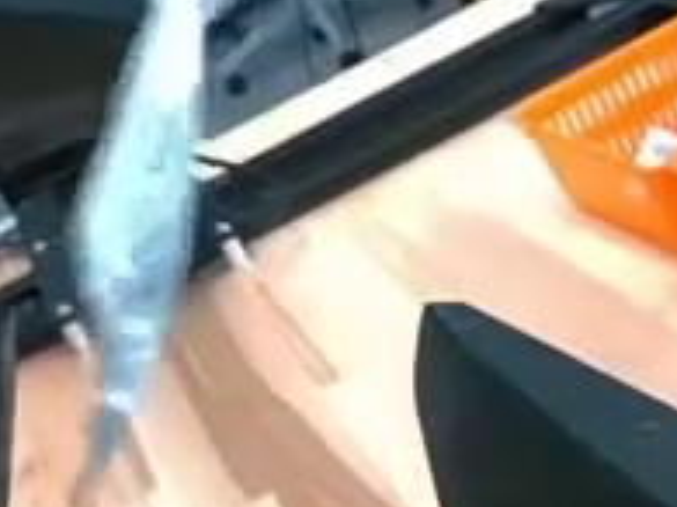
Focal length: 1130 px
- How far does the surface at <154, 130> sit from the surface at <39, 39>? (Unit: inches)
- 1.1 in
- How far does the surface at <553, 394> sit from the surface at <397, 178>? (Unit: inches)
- 24.5 in
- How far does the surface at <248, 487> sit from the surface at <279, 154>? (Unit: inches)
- 11.8 in
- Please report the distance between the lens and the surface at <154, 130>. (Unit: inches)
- 3.3 in
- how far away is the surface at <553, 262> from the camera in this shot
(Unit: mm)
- 574 mm
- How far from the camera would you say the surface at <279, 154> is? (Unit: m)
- 0.752 m
